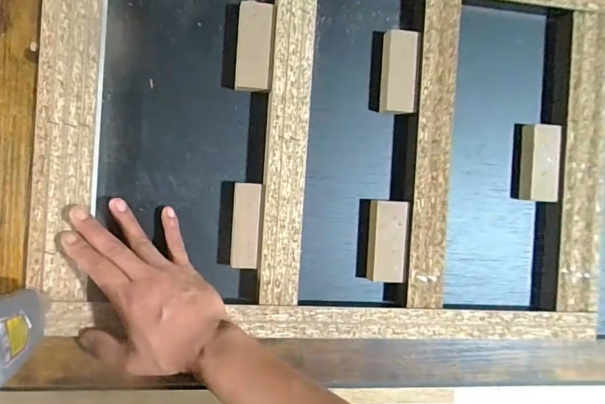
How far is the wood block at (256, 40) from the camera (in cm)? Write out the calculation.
Opposite edges: (257, 1), (251, 92)
Actual size ≈ 8.6 cm
Apparent size = √((257 - 251)² + (92 - 1)²) = 91 px
Focal length ≈ 420 px
Depth = focal length × actual size / apparent size = 420 × 8.6 / 91 = 39.7 cm
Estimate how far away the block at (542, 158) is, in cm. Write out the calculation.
Opposite edges: (542, 123), (537, 202)
Actual size ≈ 8.3 cm
Apparent size = √((542 - 537)² + (202 - 123)²) = 79 px
Depth = focal length × actual size / apparent size = 420 × 8.3 / 79 = 44.1 cm
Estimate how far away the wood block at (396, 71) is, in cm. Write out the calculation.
Opposite edges: (401, 29), (396, 114)
Actual size ≈ 8.4 cm
Apparent size = √((401 - 396)² + (114 - 29)²) = 85 px
Depth = focal length × actual size / apparent size = 420 × 8.4 / 85 = 41.5 cm
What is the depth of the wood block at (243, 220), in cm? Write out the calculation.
Opposite edges: (248, 183), (243, 269)
Actual size ≈ 8.3 cm
Apparent size = √((248 - 243)² + (269 - 183)²) = 86 px
Depth = focal length × actual size / apparent size = 420 × 8.3 / 86 = 40.5 cm
